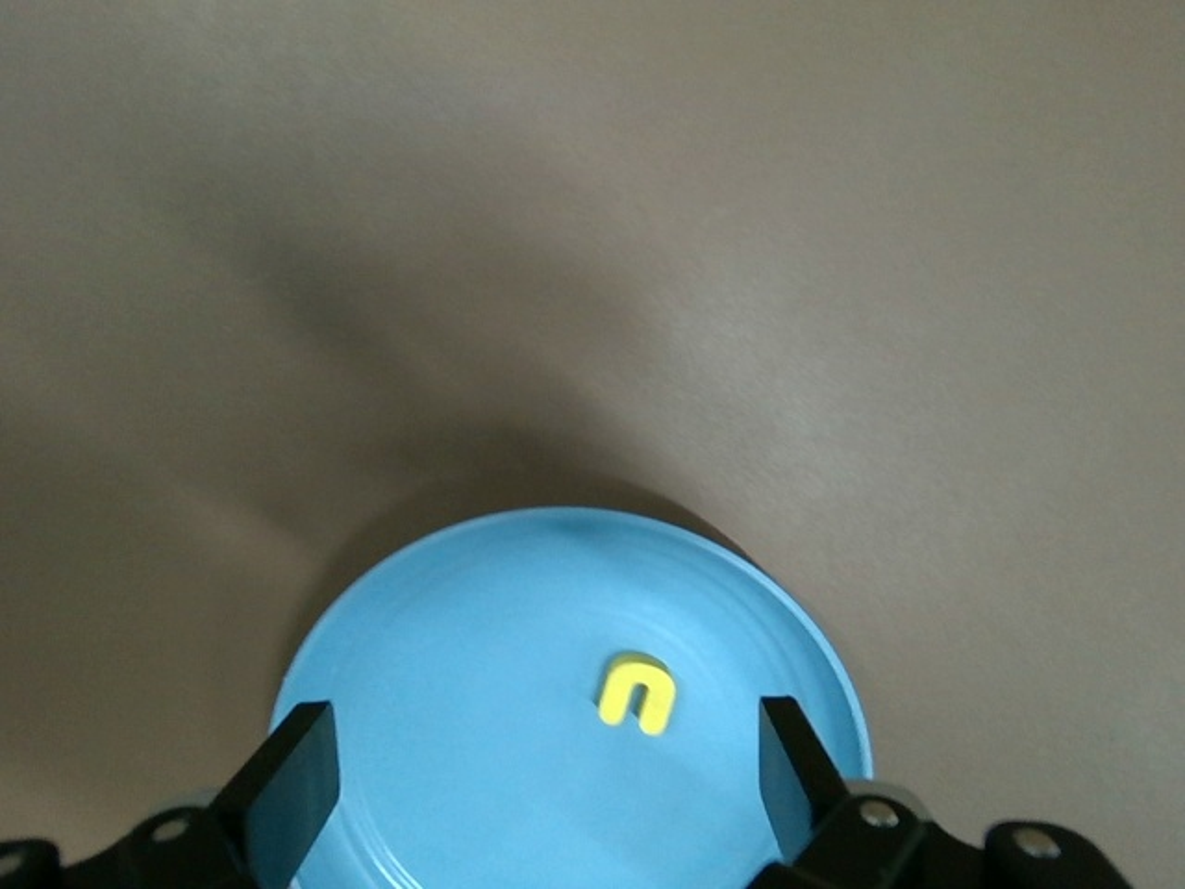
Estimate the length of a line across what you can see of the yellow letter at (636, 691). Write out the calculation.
Physical size ≈ 2.4 cm
Opposite edges: (604, 683), (673, 701)
Apparent size = sqrt((673 - 604)^2 + (701 - 683)^2) = 71 px
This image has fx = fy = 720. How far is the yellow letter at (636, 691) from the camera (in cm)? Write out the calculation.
Depth = focal length * physical size / apparent size = 720 * 2.4 / 71 = 24.3 cm
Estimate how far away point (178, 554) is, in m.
0.244
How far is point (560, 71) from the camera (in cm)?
21.8
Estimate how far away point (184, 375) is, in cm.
23.3
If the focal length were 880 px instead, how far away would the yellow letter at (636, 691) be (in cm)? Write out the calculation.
Depth = focal length * physical size / apparent size = 880 * 2.4 / 71 = 29.7 cm
